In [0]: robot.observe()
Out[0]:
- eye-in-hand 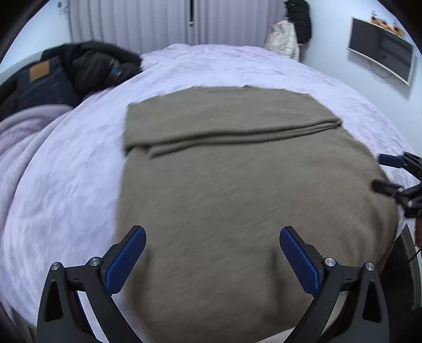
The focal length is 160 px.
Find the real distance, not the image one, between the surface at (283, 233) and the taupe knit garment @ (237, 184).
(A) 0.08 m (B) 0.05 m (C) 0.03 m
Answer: A
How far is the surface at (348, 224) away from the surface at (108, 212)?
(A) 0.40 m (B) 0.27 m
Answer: B
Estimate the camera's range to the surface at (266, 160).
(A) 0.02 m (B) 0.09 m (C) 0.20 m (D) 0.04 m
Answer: C
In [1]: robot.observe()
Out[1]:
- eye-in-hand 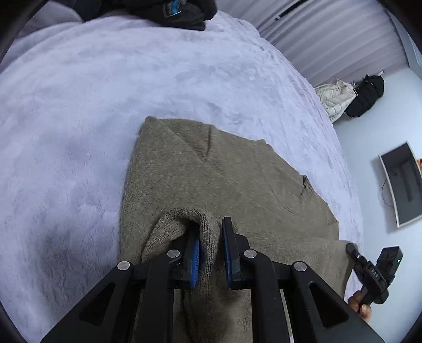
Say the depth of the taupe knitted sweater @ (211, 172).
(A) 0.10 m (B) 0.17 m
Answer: B
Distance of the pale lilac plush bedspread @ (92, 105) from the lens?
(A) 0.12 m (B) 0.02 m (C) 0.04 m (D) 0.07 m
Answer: A
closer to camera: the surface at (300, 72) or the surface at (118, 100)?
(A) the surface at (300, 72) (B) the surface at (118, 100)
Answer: B
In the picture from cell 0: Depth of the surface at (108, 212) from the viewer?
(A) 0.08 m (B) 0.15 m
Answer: B
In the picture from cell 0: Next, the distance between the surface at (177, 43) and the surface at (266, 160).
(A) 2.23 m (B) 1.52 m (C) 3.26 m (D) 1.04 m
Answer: B
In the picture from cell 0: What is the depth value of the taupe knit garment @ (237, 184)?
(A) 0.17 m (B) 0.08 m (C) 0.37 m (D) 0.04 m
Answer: A
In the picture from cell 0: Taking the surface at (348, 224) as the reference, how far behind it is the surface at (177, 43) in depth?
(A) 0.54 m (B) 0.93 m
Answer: B
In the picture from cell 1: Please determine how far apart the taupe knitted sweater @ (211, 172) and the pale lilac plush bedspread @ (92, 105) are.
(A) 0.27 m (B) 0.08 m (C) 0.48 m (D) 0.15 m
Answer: D
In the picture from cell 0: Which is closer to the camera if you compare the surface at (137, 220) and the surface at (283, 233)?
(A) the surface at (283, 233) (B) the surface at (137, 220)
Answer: A
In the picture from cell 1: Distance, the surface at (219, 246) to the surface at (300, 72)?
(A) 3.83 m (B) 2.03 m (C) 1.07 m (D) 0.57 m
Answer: B
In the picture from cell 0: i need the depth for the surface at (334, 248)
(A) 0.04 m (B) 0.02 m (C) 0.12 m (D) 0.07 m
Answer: C
